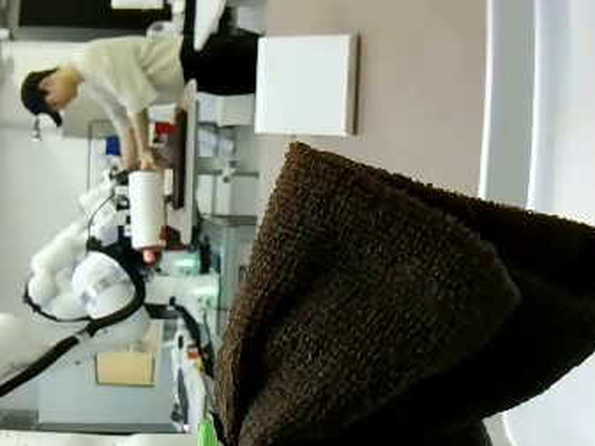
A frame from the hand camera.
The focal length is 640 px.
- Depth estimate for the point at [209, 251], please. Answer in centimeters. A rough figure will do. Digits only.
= 271
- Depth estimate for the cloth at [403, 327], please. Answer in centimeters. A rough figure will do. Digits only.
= 12
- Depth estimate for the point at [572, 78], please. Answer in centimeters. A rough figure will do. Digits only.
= 33
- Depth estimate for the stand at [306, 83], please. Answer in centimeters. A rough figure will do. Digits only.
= 68
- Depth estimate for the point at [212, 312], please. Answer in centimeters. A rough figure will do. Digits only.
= 241
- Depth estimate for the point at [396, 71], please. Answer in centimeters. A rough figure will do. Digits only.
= 57
